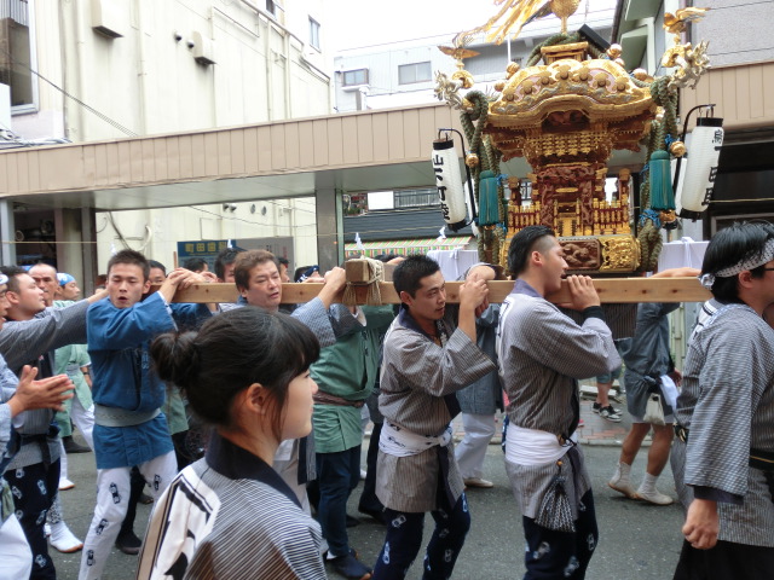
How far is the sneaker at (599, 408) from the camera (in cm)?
618.0
